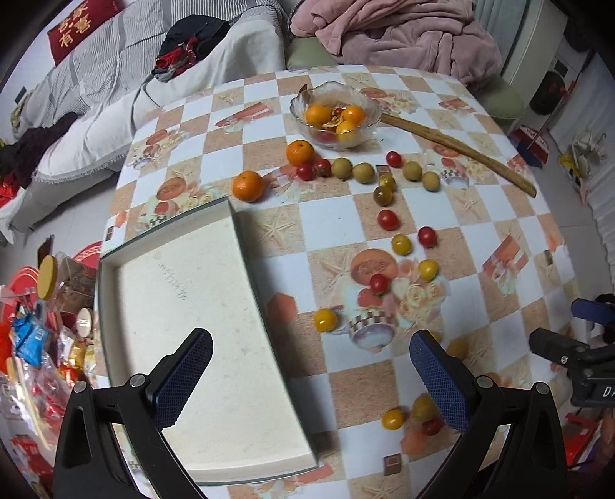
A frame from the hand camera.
the yellow tomato at <325, 319> real width: 2.2 centimeters
camera proximity the yellow tomato at <325, 319> vs the white tray: the yellow tomato
range to the long wooden stick at <426, 132>: 30.3 centimeters
the red cherry tomato at <387, 219> distance from viewpoint: 24.4 centimeters
